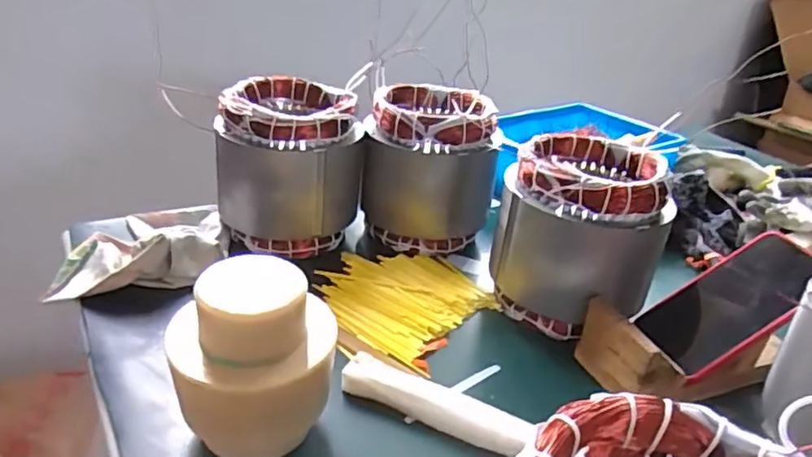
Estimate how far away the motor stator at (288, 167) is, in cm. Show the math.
Opposite edges: (288, 76), (288, 258)
Actual size ≈ 20.6 cm
Size in pixels = 258 − 76 = 182 px
Focal length ≈ 610 px
Distance = focal length × actual size ÷ size in pixels = 610 × 20.6 ÷ 182 = 69.0 cm
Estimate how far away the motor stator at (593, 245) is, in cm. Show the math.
Opposite edges: (575, 129), (574, 339)
Actual size ≈ 20.7 cm
Size in pixels = √((575 − 574)² + (339 − 129)²) = 210 px
Distance = focal length × actual size ÷ size in pixels = 610 × 20.7 ÷ 210 = 60.1 cm
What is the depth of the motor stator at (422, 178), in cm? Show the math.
Opposite edges: (431, 84), (431, 254)
Actual size ≈ 20.3 cm
Size in pixels = 254 − 84 = 170 px
Distance = focal length × actual size ÷ size in pixels = 610 × 20.3 ÷ 170 = 72.8 cm
